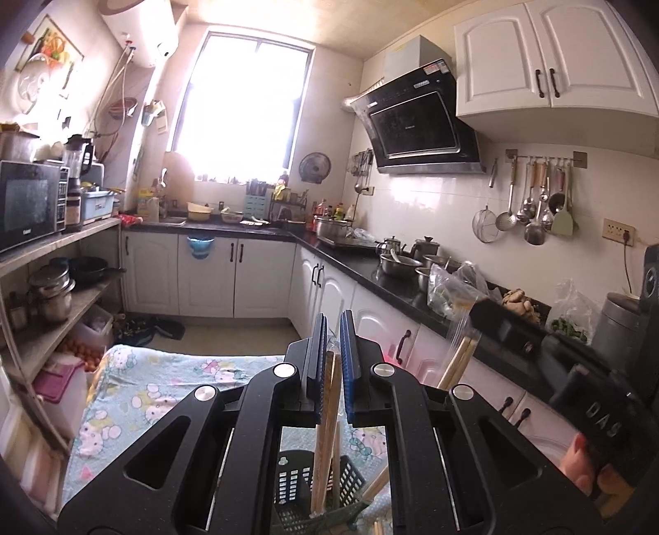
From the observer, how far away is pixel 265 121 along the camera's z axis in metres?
2.047

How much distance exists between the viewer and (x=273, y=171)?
2183 millimetres

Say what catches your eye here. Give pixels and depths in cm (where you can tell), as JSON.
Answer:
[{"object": "light blue cartoon-printed tablecloth", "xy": [164, 382], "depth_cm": 43.0}, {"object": "clear plastic sleeve", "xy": [327, 411]}, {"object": "black kitchen countertop", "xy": [354, 268], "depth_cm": 106.8}]

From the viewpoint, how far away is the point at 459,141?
103.0 cm

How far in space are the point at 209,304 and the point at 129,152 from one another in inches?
51.78

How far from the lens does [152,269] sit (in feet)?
4.589

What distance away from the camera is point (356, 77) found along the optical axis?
215.8cm

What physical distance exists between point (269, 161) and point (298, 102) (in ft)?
2.237

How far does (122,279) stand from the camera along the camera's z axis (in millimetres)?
1272

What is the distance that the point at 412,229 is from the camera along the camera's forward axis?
1539 mm

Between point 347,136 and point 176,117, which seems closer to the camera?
point 176,117

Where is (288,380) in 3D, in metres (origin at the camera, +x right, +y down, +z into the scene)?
(-0.013, 0.037, 0.073)

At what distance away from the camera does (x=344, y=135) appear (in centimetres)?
226.0

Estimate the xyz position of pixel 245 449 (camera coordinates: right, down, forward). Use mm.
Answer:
(-19, 44, 45)

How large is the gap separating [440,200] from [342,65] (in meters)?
1.929

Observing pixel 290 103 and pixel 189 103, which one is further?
pixel 290 103

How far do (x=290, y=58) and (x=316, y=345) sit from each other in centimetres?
284.9

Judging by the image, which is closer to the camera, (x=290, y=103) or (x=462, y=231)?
(x=462, y=231)
